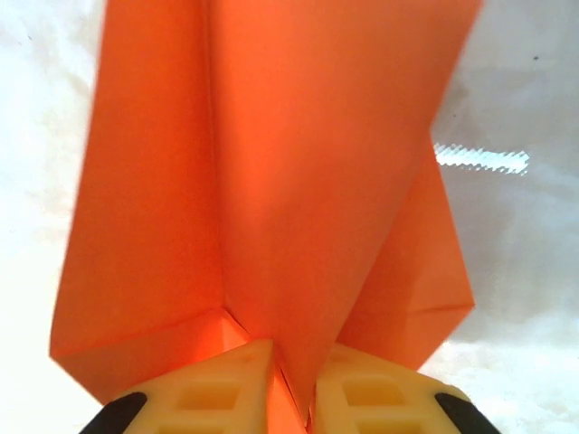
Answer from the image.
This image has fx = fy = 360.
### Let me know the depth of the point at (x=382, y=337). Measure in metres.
about 0.097 m

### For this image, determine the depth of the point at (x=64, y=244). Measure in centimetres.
about 10.3 cm

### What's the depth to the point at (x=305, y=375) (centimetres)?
about 7.8 cm

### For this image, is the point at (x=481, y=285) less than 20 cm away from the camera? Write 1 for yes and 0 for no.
1

